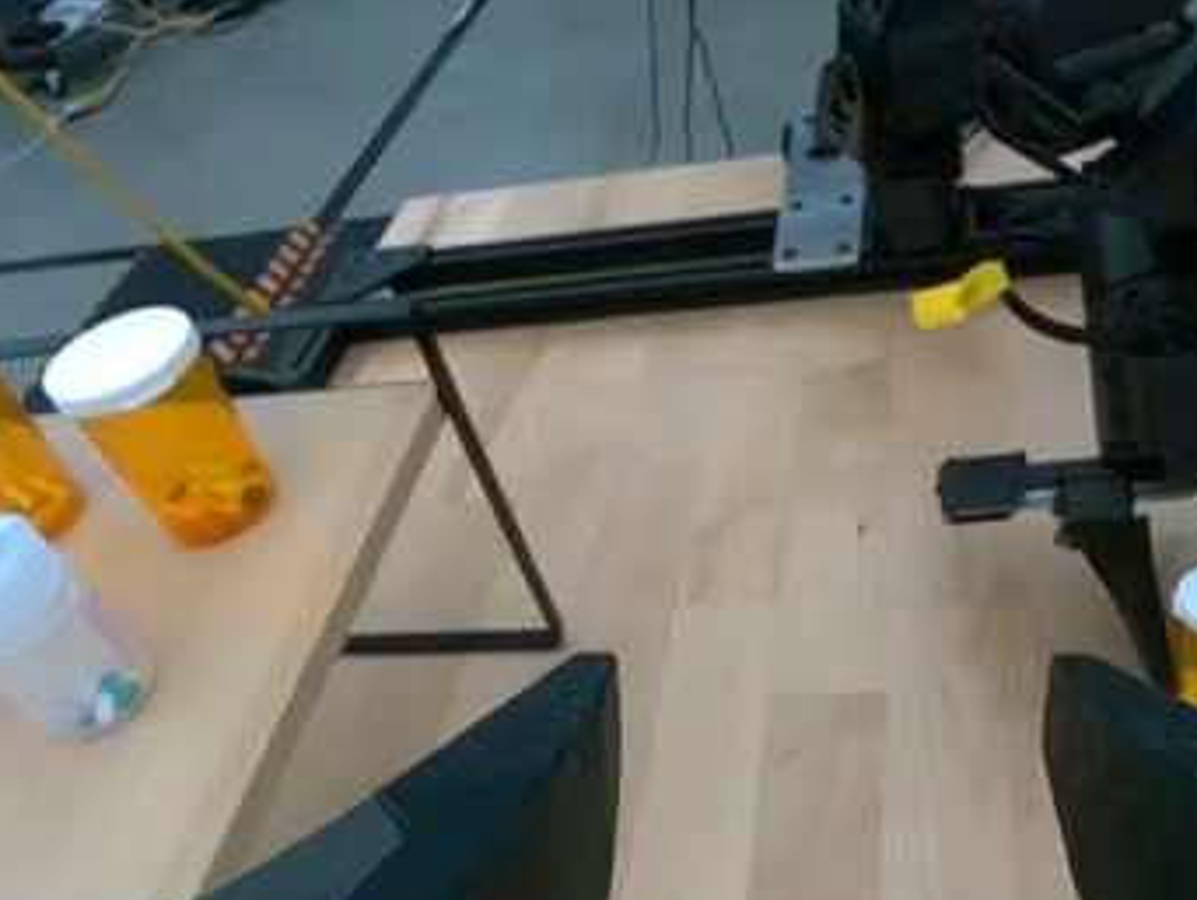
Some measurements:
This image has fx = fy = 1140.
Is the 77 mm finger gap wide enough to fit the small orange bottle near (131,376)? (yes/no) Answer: yes
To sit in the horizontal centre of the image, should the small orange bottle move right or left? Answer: right
